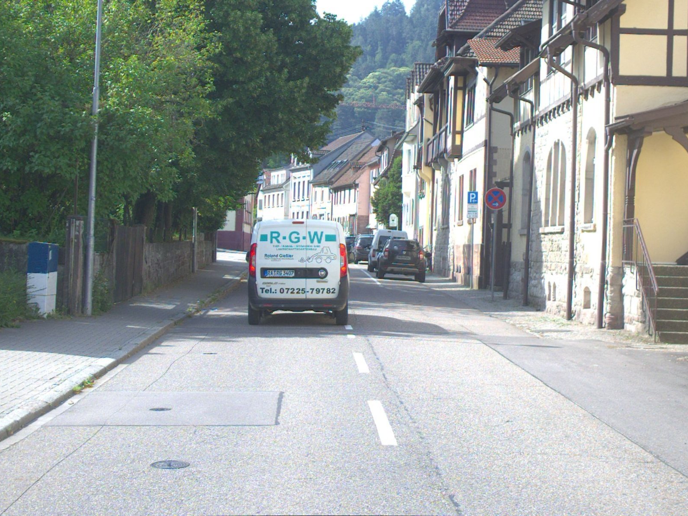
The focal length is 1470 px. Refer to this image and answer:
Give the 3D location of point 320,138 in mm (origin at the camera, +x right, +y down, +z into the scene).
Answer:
(-627, -3223, 39840)

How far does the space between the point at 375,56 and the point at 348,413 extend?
101 feet

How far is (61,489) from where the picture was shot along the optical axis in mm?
8983

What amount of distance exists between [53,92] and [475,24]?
33.2 m

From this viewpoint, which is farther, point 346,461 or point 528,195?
point 528,195

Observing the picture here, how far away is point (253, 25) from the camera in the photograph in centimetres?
3767

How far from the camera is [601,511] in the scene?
8538mm

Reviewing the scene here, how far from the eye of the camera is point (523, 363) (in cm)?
1906

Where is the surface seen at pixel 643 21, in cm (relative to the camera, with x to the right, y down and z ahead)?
(546, -429, 2697)

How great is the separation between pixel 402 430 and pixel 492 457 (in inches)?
54.9

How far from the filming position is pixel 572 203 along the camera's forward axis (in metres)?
33.0

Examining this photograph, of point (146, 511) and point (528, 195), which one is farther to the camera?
point (528, 195)

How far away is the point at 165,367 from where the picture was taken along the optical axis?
17.2 metres

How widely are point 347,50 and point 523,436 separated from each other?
29949 mm

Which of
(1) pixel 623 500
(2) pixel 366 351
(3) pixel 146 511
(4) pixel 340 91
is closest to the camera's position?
(3) pixel 146 511

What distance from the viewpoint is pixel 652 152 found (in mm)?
26526

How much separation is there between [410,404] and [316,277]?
438 inches

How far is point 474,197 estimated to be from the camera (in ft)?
183

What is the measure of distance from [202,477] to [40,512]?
146 cm

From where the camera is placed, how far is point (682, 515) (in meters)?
8.64

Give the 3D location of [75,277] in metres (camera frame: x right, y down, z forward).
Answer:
(-4.45, 0.33, 24.40)

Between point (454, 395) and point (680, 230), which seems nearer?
point (454, 395)

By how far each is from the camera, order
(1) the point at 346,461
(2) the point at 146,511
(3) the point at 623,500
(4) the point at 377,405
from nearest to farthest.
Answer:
1. (2) the point at 146,511
2. (3) the point at 623,500
3. (1) the point at 346,461
4. (4) the point at 377,405
